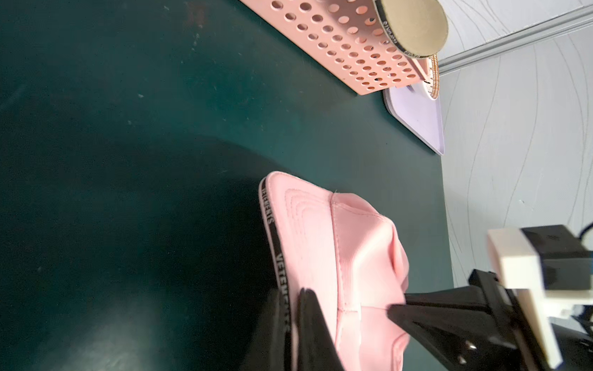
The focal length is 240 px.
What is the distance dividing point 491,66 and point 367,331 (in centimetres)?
80.3

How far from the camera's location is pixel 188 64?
0.462ft

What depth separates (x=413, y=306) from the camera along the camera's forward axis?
0.220 meters

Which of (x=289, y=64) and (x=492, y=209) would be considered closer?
(x=289, y=64)

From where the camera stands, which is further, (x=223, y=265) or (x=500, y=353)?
(x=500, y=353)

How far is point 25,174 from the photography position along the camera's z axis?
90 mm

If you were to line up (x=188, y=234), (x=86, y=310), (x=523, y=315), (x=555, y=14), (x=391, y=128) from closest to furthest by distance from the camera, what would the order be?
(x=86, y=310) → (x=188, y=234) → (x=523, y=315) → (x=391, y=128) → (x=555, y=14)

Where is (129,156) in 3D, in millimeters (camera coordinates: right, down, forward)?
(-84, -14, 116)

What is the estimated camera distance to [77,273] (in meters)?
0.101

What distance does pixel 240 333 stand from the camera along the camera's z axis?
0.522 ft

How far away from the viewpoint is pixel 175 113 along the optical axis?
133 millimetres

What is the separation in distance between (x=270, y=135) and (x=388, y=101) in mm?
260

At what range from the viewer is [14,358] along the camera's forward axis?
8.8cm

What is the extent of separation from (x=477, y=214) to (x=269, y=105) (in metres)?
0.708

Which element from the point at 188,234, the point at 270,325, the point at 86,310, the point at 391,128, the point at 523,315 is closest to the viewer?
the point at 270,325

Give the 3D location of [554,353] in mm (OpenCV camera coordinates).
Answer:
(161, 98, 159)

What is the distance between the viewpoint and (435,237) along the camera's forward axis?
54.0cm

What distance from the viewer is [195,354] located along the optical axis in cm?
13.7

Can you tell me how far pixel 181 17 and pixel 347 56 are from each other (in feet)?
0.491

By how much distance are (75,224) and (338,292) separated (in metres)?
0.145

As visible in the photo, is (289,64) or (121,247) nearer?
(121,247)

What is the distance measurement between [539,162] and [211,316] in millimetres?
790

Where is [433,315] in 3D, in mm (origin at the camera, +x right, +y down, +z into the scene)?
(117, 103, 213)
